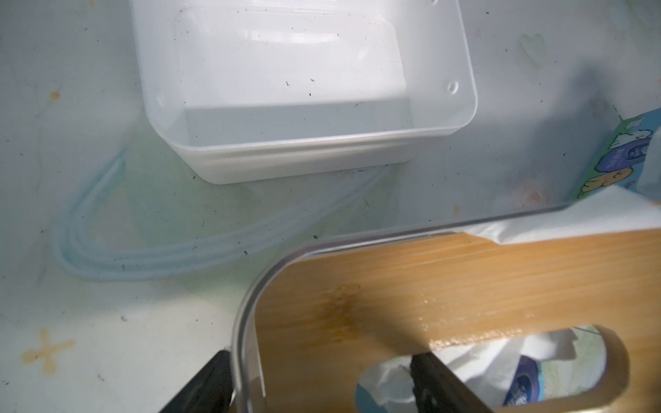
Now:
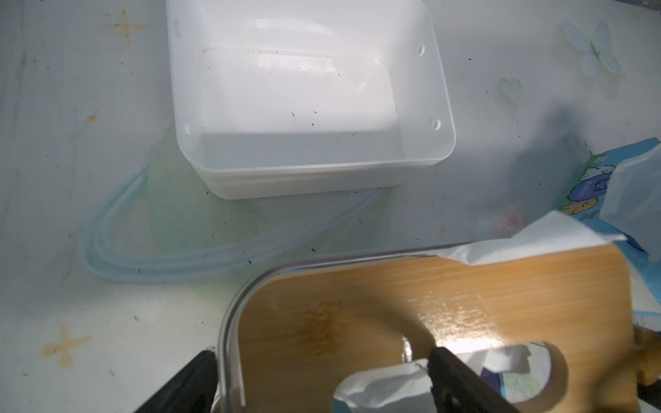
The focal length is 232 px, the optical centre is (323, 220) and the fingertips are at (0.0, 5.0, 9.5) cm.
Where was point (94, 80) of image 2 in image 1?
[54, 49]
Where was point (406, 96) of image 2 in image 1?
[416, 57]
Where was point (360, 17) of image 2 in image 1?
out of view
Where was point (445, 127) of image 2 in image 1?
[463, 89]
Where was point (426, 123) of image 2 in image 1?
[440, 87]
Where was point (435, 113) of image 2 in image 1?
[452, 74]
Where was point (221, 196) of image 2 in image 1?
[210, 180]
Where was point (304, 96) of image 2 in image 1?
[299, 62]
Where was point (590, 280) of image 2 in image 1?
[651, 253]
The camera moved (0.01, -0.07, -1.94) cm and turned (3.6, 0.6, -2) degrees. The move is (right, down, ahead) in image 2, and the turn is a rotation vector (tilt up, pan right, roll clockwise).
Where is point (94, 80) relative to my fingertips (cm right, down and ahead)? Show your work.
Same point in image 1: (54, 49)
Lens distortion: small
Corrected for the turn = (54, 49) rotated by (-3.6, -0.6, 2) degrees = (66, 60)
Parallax in x = 66 - 94 = -28 px
Pixels from centre = 66 - 323 = -257 px
Depth = (focal length * move right - pixels from centre * move ahead) / parallax = (232 * 0.01 - (-257) * (-1.94)) / (-28) = (2.32 - 498.58) / (-28) = -496.26 / (-28) = 17.7 cm
Right of the camera ≈ -17.4 cm
Down from the camera ≈ -10.1 cm
Offset = (right, down, depth) - fingertips = (-17.4, -10.1, 17.7) - (0.0, 5.0, 9.5) = (-17.4, -15.1, 8.2) cm
Between the fingers? no
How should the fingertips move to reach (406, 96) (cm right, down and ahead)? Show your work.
Same point in image 1: (416, 57)
Lens distortion: small
Corrected for the turn = (416, 57) rotated by (-3.6, -0.6, 2) degrees = (415, 82)
Parallax in y = 82 - 96 = -14 px
Pixels from centre = 82 - 220 = -138 px
Depth = (focal length * move down - pixels from centre * move ahead) / parallax = (232 * (-0.07) - (-138) * (-1.94)) / (-14) = (-16.24 - 267.72) / (-14) = -283.96 / (-14) = 20.3 cm
Right of the camera ≈ 7.3 cm
Down from the camera ≈ -10.3 cm
Offset = (right, down, depth) - fingertips = (7.3, -10.3, 20.3) - (0.0, 5.0, 9.5) = (7.3, -15.3, 10.8) cm
Between the fingers? no
